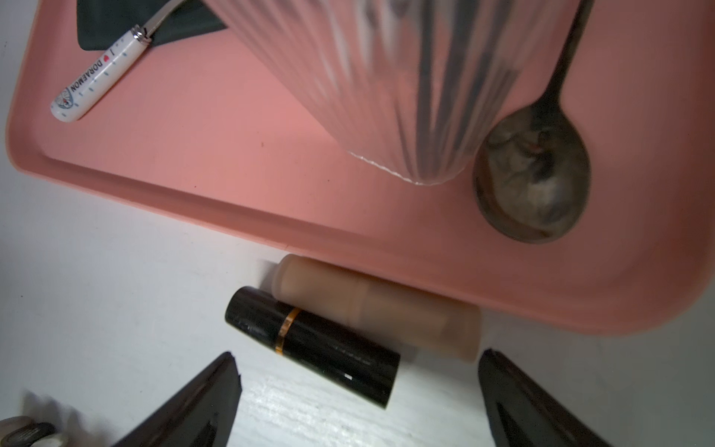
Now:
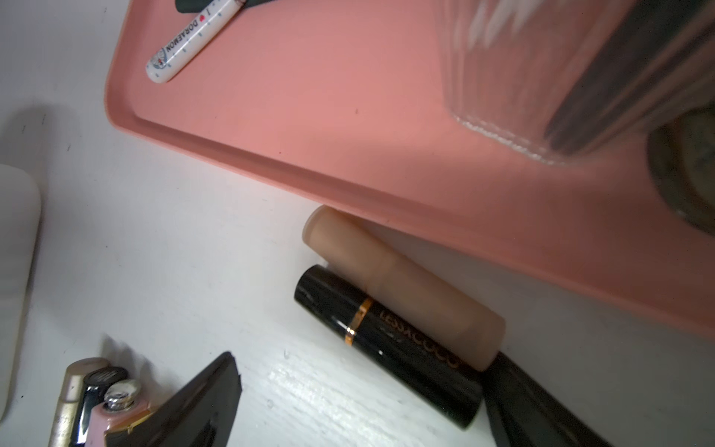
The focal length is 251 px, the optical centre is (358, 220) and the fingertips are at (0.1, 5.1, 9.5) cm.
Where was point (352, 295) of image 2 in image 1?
[278, 308]
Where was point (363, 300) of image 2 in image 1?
[289, 311]
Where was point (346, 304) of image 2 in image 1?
[273, 317]
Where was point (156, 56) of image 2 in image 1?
[61, 95]
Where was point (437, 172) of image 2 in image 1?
[333, 197]
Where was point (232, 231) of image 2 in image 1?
[156, 268]
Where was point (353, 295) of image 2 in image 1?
[279, 308]
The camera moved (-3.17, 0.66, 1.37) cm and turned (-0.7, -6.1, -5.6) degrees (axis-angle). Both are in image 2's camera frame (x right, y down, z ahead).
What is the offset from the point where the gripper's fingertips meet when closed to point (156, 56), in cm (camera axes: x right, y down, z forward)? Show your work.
Match in image 1: (61, 95)
Lens distortion: small
With the camera's turn undone = (61, 95) rotated by (0.7, 6.1, 5.6) degrees = (128, 80)
Parallax in x = 128 - 156 = -28 px
Pixels from centre = 128 - 358 = -230 px
Depth = (focal length * move right - pixels from centre * move ahead) / parallax = (251 * (-3.17) - (-230) * 1.37) / (-28) = (-795.67 - (-315.1)) / (-28) = -480.57 / (-28) = 17.2 cm
Right of the camera ~ -13.9 cm
Down from the camera ~ -10.6 cm
From the fingertips = (right, down, depth) - fingertips = (-13.9, -10.6, 17.2) - (0.1, 5.1, 9.5) = (-14.0, -15.7, 7.7) cm
Would the fingertips close on that exact spot? no
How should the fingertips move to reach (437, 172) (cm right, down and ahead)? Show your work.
Match in image 1: (333, 197)
Lens distortion: small
With the camera's turn undone = (333, 197) rotated by (0.7, 6.1, 5.6) degrees = (362, 193)
Parallax in x = 362 - 437 = -75 px
Pixels from centre = 362 - 358 = 4 px
Depth = (focal length * move right - pixels from centre * move ahead) / parallax = (251 * (-3.17) - 4 * 1.37) / (-75) = (-795.67 - 5.48) / (-75) = -801.15 / (-75) = 10.7 cm
Right of the camera = (x - centre x) * depth / focal length = (437 - 358) * 10.7 / 251 = 3.4 cm
Down from the camera = (y - centre y) * depth / focal length = (172 - 220) * 10.7 / 251 = -2.0 cm
From the fingertips = (right, down, depth) - fingertips = (3.4, -2.0, 10.7) - (0.1, 5.1, 9.5) = (3.3, -7.1, 1.2) cm
Would the fingertips close on that exact spot? no
